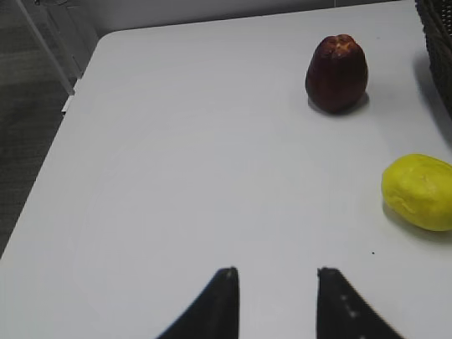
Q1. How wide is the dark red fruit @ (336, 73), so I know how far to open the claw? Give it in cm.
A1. 6.6

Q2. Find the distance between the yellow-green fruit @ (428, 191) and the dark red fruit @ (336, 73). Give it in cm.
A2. 16.9

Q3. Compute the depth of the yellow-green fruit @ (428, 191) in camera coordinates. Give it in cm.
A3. 33.2

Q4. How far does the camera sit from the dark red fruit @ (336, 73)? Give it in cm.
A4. 43.4

